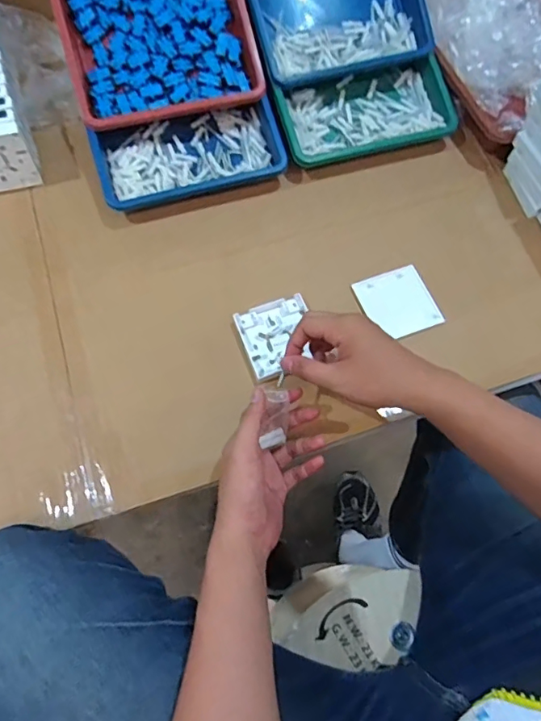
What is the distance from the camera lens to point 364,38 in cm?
67.3

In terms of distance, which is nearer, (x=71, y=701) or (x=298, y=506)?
(x=71, y=701)

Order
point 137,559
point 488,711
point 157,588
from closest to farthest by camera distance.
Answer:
point 488,711
point 157,588
point 137,559

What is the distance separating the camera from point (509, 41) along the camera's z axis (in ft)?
2.245

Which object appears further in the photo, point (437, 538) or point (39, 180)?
point (39, 180)

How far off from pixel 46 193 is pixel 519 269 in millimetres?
623

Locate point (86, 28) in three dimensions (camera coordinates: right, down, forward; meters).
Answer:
(-0.233, -0.421, 0.619)

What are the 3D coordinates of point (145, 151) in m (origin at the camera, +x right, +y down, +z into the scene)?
(-0.164, -0.276, 0.643)

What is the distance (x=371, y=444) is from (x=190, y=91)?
84.0 cm

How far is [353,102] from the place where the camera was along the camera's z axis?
0.678m

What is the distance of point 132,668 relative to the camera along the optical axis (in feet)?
1.232

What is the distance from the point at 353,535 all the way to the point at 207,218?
81.1 cm

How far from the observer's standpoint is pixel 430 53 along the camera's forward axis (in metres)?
0.673

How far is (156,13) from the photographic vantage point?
0.627 meters

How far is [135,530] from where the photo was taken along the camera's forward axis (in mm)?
1134

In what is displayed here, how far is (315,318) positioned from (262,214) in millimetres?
220

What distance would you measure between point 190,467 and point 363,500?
0.714 meters

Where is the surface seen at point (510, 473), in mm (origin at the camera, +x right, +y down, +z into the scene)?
(203, 96, 412)

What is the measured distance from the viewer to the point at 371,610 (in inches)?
21.39

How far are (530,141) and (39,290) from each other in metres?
0.631

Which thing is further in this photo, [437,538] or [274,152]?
[274,152]

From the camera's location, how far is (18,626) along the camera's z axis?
37.5cm

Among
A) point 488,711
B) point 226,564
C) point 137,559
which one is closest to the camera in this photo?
point 488,711
